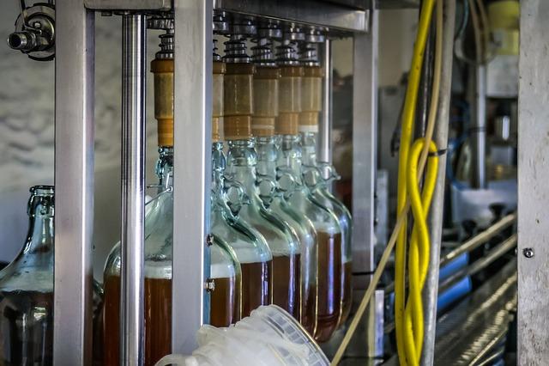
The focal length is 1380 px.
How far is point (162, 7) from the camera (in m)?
1.72
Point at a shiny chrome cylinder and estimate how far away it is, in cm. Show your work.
Position in the image: (326, 107)
Edge pixels: (324, 161), (328, 39)
Apparent size = √((328 - 324)² + (161 - 39)²) = 122 px
Real size ≈ 20.4 cm
Depth = focal length × real size / apparent size = 1380 × 20.4 / 122 = 230.8 cm
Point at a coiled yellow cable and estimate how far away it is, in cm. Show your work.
Position in the image: (419, 245)
Edge pixels: (412, 363), (422, 138)
Apparent size = √((422 - 412)² + (363 - 138)²) = 225 px
Real size ≈ 32.8 cm
Depth = focal length × real size / apparent size = 1380 × 32.8 / 225 = 201.2 cm
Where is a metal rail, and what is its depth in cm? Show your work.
Position in the image: (363, 152)
Edge pixels: (363, 289), (373, 10)
Apparent size = √((373 - 363)² + (289 - 10)²) = 279 px
Real size ≈ 45.4 cm
Depth = focal length × real size / apparent size = 1380 × 45.4 / 279 = 224.6 cm
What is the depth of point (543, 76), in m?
1.91
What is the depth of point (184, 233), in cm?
172.0
